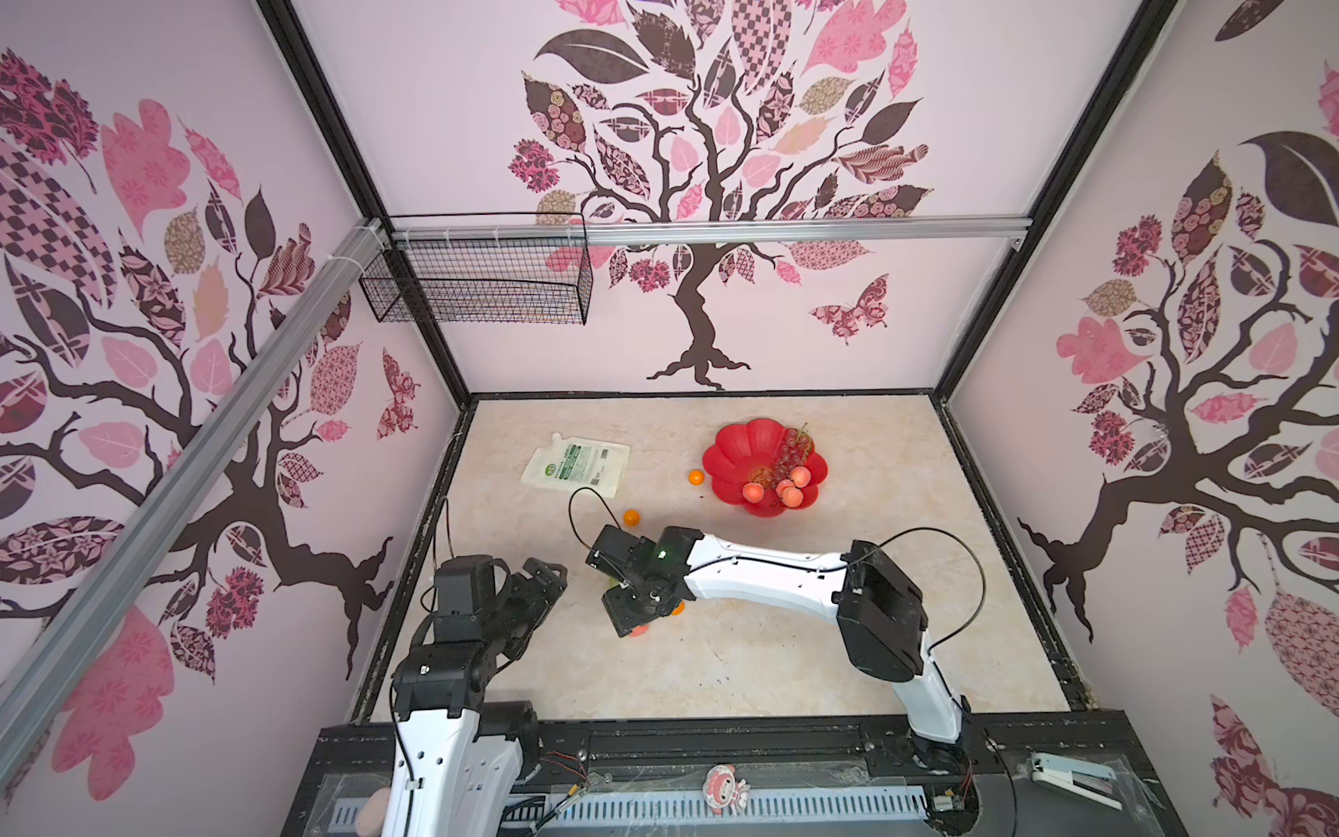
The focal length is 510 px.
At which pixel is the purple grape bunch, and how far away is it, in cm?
(797, 445), 105.8 cm
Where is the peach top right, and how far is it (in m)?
(800, 476), 1.031 m
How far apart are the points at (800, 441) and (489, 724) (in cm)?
74.0
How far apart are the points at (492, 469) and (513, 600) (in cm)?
50.1
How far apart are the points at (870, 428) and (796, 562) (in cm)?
73.0
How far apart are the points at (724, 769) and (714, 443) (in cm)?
59.0
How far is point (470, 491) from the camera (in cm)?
106.5
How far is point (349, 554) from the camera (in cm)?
85.0
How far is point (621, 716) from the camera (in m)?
0.80
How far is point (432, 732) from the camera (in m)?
0.47
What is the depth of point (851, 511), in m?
1.03
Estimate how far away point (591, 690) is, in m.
0.82
